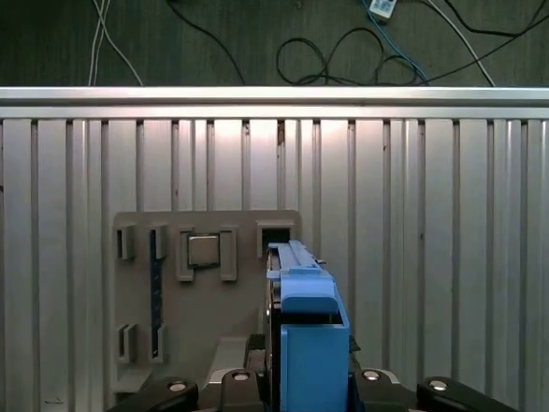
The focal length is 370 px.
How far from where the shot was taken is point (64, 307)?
0.418 m

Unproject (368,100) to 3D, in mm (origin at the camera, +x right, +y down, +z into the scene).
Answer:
(108, -120, 423)

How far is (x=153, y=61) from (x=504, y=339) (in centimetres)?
125.5

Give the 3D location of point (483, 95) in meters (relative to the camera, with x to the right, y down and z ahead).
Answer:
(0.239, -0.126, 0.420)

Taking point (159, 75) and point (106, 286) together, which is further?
point (159, 75)

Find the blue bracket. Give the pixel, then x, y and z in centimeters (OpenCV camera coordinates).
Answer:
(306, 340), at (1.0, 4.1, 11.2)

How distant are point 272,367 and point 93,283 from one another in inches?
14.44

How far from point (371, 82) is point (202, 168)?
3.328 feet

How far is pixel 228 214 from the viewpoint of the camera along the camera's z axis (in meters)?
0.412

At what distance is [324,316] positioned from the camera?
11.6 cm

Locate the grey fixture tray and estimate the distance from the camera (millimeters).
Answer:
(137,354), 406 millimeters

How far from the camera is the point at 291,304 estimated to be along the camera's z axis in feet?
0.375

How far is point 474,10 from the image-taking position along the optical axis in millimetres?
1268

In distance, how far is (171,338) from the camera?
16.23 inches

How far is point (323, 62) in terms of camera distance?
126.2cm

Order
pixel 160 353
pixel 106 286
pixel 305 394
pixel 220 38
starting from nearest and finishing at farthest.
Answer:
pixel 305 394 → pixel 160 353 → pixel 106 286 → pixel 220 38

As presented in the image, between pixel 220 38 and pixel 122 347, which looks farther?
pixel 220 38

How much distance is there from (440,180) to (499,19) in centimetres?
120.2

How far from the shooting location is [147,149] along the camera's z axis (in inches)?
16.52
